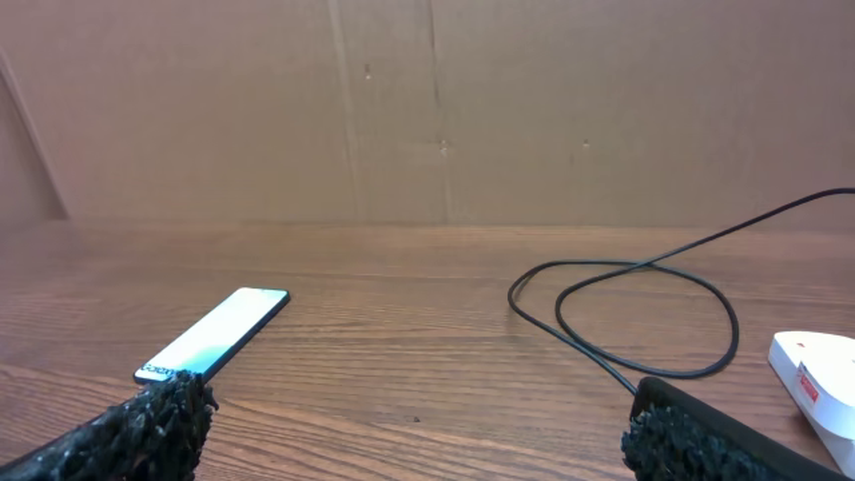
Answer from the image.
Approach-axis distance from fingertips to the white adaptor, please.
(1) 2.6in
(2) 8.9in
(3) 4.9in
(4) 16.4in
(3)
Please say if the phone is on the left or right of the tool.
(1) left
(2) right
(1)
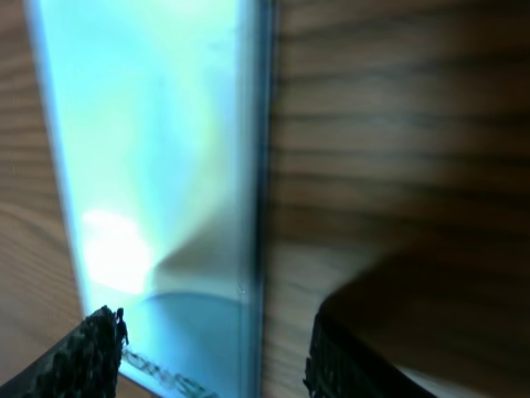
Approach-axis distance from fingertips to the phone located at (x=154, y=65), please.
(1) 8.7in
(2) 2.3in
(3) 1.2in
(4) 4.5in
(3)
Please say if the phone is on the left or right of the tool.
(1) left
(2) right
(1)
